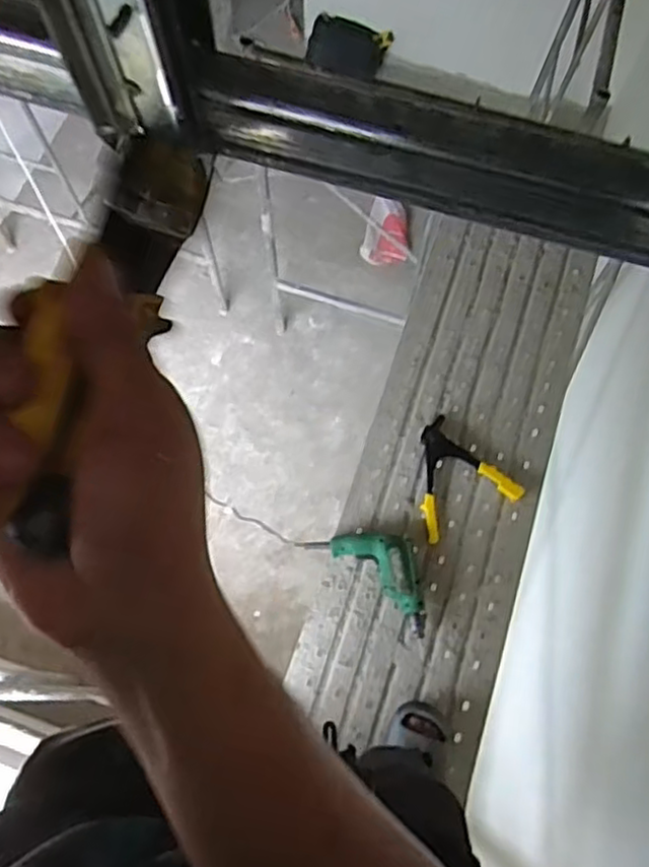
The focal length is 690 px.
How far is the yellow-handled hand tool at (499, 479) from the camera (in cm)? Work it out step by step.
Opposite edges: (436, 415), (436, 545)
True span across the view ≈ 26.0 cm
Span in the image = 545 − 415 = 130 px
Distance = focal length × true span ÷ span in the image = 690 × 26.0 ÷ 130 = 138.0 cm
